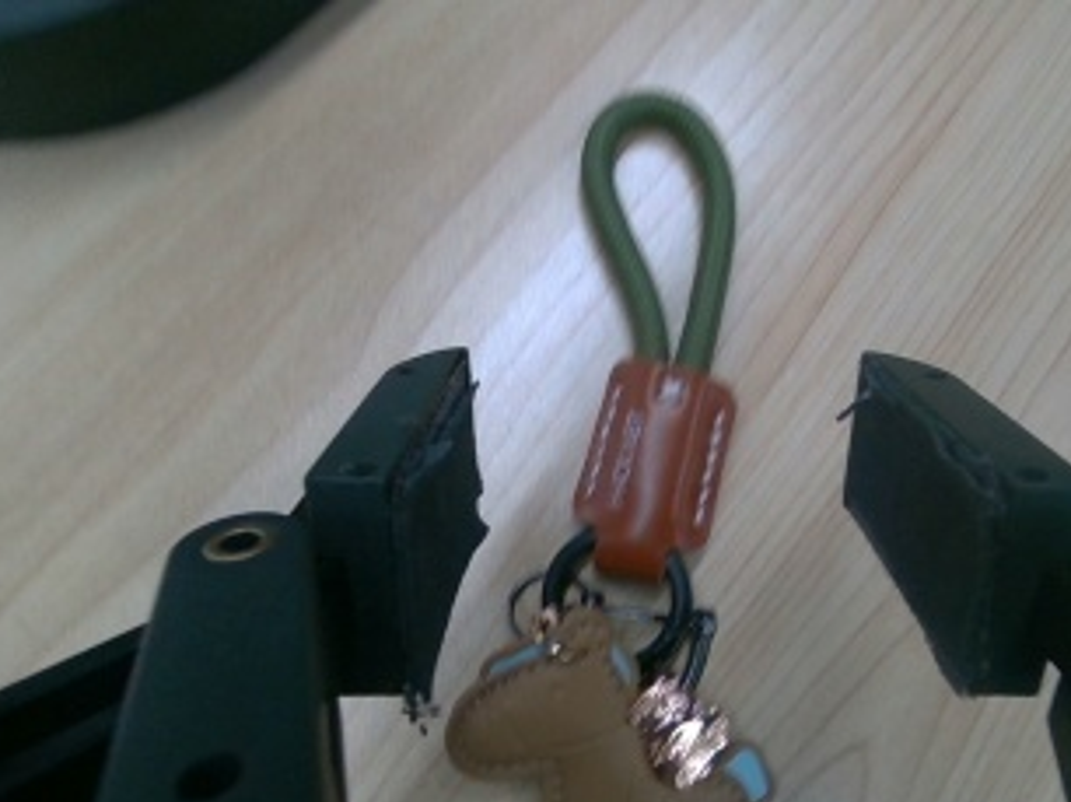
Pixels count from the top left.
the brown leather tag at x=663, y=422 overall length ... 4.0 cm
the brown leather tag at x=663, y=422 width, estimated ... 2.5 cm
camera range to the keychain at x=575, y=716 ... 12.8 cm
